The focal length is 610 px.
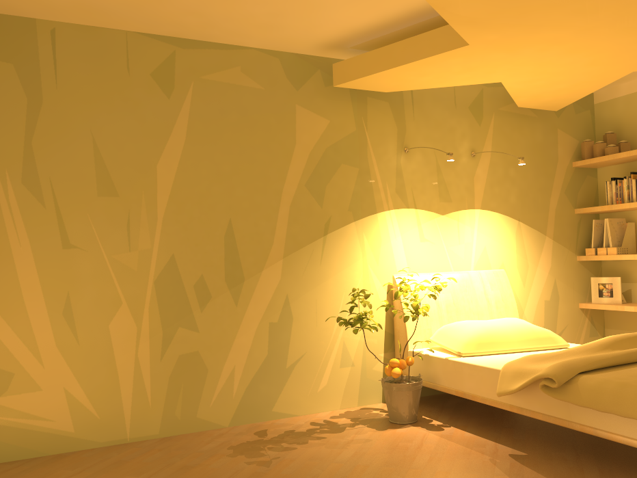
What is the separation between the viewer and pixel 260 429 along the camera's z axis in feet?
12.0

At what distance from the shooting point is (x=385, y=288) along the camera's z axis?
14.0 feet

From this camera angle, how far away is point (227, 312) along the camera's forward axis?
3779 mm

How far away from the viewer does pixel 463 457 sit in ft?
9.90

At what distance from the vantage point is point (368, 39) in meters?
3.85

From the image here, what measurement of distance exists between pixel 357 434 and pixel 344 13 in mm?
2404

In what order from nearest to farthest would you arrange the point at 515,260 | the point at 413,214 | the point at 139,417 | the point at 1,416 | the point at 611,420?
1. the point at 611,420
2. the point at 1,416
3. the point at 139,417
4. the point at 413,214
5. the point at 515,260

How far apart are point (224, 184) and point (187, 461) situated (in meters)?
1.64

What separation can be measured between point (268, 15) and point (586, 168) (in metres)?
3.22

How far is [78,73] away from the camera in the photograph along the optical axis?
3471 mm

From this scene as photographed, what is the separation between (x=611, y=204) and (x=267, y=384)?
3.14 metres

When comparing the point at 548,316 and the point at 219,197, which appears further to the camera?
the point at 548,316

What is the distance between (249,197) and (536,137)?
257 centimetres

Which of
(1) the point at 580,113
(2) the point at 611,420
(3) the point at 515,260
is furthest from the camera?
(1) the point at 580,113

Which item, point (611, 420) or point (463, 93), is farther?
point (463, 93)

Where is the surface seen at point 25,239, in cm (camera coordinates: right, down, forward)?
(-159, 0, 331)

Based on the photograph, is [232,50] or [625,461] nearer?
[625,461]

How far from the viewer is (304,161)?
4056 millimetres

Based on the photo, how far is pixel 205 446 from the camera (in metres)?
3.36

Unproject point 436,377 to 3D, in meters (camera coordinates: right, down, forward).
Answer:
(0.74, 0.87, 3.80)

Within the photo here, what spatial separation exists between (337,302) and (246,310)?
2.14 feet

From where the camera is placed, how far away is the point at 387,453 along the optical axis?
10.2 ft

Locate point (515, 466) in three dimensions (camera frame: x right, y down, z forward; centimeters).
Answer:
(94, 108, 286)
